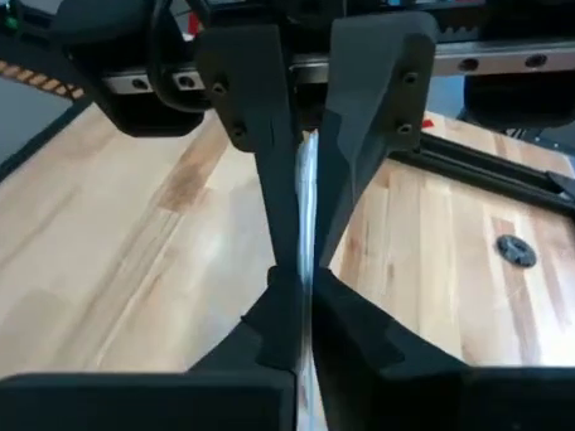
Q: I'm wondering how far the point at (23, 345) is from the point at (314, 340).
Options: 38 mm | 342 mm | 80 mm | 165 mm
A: 342 mm
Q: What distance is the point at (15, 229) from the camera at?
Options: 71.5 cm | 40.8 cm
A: 40.8 cm
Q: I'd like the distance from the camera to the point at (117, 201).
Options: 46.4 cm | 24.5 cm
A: 46.4 cm
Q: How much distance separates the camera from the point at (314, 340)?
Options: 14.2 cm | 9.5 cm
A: 9.5 cm
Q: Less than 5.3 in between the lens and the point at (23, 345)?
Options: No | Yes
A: No
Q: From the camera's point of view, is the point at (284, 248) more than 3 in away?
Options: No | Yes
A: Yes
